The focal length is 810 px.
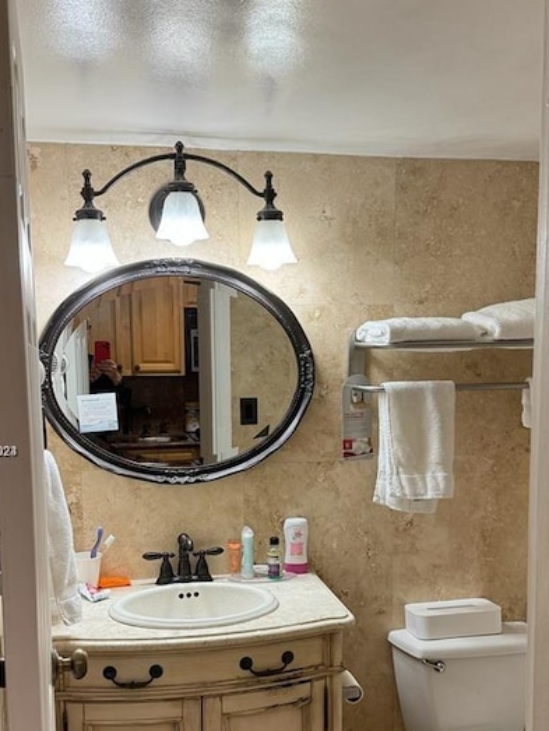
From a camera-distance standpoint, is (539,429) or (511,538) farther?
(511,538)

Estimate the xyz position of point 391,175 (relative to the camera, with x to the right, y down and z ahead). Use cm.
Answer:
(36, -58, 257)

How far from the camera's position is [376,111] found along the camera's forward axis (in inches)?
84.8

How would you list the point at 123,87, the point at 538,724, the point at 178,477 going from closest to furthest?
the point at 538,724
the point at 123,87
the point at 178,477

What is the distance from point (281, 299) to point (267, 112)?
56 cm

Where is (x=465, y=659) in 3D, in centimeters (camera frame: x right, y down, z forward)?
(58, 89, 240)

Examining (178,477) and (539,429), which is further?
(178,477)

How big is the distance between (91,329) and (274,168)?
723 mm

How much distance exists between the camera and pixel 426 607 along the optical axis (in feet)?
8.32

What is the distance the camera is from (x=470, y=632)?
8.12 feet

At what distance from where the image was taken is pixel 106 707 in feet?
6.29

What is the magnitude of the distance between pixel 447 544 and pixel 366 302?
0.82 metres

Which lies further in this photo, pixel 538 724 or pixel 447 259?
pixel 447 259

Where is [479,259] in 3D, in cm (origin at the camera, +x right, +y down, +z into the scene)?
(65, -33, 264)

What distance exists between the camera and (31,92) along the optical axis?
198cm

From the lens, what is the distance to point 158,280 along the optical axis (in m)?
2.39

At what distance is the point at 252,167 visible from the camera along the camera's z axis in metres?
2.48

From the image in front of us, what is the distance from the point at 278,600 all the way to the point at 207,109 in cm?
130

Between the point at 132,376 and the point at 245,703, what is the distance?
3.19 feet

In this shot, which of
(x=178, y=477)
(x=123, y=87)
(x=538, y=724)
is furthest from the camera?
(x=178, y=477)

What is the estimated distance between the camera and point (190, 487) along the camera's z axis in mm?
2430

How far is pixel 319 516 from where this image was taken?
2525 mm

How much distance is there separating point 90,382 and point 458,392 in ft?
3.79
